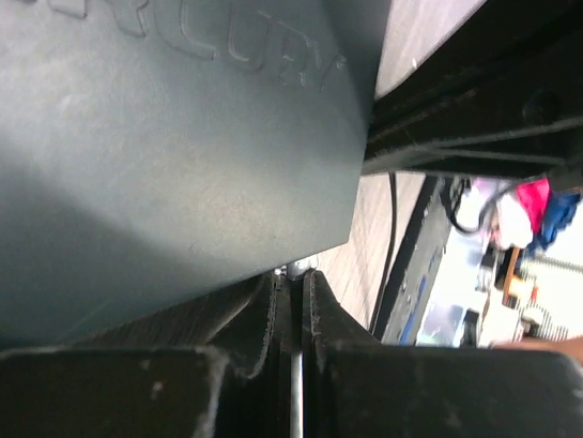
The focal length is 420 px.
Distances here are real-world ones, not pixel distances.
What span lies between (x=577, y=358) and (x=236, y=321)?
3.098 feet

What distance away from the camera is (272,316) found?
98 mm

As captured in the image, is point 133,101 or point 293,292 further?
point 293,292

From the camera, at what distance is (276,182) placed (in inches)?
4.12

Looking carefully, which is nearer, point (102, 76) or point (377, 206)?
point (102, 76)

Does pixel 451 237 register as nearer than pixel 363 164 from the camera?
No

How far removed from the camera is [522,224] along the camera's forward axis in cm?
72.9

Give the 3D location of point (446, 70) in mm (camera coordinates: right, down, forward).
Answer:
(44, -42, 118)

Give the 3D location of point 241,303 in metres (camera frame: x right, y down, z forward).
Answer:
(-0.017, 0.028, 0.140)

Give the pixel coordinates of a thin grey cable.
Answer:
[297,394]

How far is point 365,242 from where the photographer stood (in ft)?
0.760

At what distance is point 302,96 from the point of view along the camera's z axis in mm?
104

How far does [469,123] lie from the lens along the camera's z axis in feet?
0.376

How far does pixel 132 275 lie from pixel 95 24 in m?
0.043

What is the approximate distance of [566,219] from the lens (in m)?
0.700

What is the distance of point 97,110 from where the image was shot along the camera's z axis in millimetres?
66
